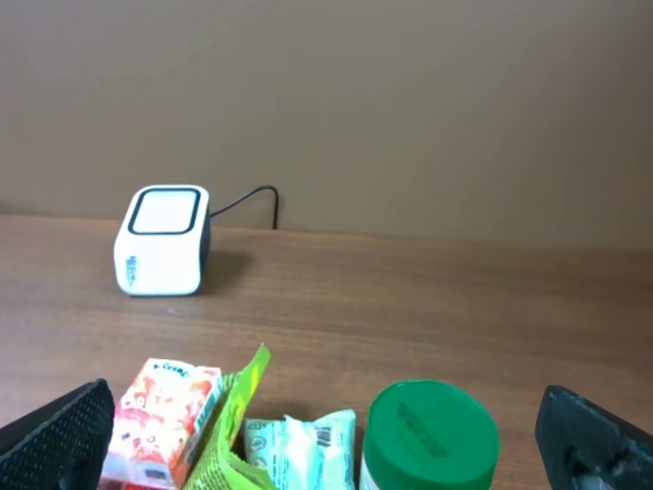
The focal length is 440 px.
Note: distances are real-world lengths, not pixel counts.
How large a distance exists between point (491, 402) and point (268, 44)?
1.509ft

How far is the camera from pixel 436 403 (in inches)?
9.01

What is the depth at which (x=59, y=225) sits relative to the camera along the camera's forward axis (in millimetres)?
638

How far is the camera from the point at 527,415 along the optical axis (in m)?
0.336

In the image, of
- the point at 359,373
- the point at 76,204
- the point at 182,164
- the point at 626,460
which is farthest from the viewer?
the point at 76,204

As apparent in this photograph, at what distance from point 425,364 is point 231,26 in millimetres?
443

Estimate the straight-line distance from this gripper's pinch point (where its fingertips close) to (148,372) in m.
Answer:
0.213

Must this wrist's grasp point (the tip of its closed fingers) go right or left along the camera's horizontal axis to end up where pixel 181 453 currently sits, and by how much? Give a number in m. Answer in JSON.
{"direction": "left", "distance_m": 0.075}

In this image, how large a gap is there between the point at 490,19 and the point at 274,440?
0.494m

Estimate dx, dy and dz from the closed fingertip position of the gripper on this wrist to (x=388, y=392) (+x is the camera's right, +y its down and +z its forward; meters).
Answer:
(0.034, 0.044, 0.141)

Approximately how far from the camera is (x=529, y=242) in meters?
0.618

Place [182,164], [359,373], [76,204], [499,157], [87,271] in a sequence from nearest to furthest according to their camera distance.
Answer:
[359,373] → [87,271] → [499,157] → [182,164] → [76,204]

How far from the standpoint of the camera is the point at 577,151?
55.6 centimetres

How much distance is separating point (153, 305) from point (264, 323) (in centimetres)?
12.2

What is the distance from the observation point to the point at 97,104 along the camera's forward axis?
1.938 feet

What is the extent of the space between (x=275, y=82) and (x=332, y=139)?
10.2 centimetres

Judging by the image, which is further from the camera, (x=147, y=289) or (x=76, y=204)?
(x=76, y=204)

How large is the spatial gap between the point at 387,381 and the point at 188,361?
6.75 inches

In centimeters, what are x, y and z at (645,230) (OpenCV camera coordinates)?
(43.1, -1.9, 59.3)

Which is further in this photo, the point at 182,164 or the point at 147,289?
the point at 182,164

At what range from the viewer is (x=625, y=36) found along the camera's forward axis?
0.495 meters

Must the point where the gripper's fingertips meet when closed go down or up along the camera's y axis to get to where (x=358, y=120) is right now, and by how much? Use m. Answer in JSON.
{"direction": "up", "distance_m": 0.194}

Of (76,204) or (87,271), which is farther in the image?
(76,204)

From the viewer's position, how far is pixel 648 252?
60.0cm

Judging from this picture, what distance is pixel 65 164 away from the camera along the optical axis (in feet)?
2.089

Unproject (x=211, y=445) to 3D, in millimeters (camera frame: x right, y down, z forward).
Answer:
(-63, 109, 239)

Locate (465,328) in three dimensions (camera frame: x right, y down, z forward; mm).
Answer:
(138, 83, 436)
